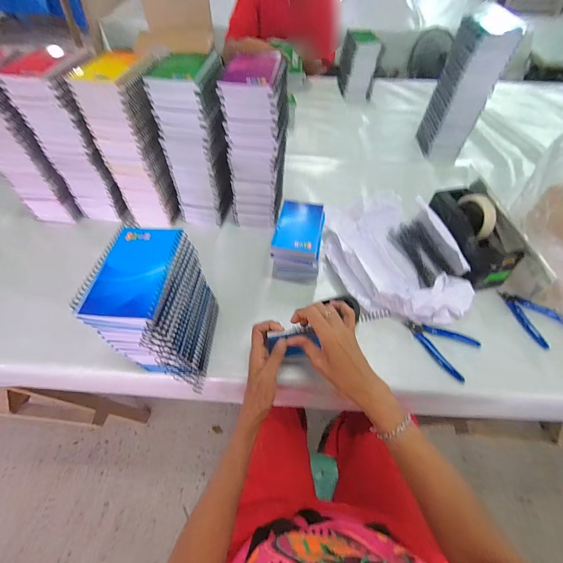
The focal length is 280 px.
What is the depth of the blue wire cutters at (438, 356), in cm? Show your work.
Endpoints: (406, 322), (463, 383)
Actual size ≈ 14.6 cm
Size in pixels = √((463 - 406)² + (383 - 322)²) = 83 px
Depth = focal length × actual size / size in pixels = 280 × 14.6 / 83 = 49.3 cm
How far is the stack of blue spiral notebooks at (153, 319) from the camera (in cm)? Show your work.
Endpoints: (73, 298), (203, 384)
Actual size ≈ 22.7 cm
Size in pixels = √((203 - 73)² + (384 - 298)²) = 156 px
Depth = focal length × actual size / size in pixels = 280 × 22.7 / 156 = 40.7 cm
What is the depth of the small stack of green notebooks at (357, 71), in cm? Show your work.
Endpoints: (367, 30), (348, 101)
Actual size ≈ 26.0 cm
Size in pixels = √((367 - 348)² + (101 - 30)²) = 73 px
Depth = focal length × actual size / size in pixels = 280 × 26.0 / 73 = 99.7 cm
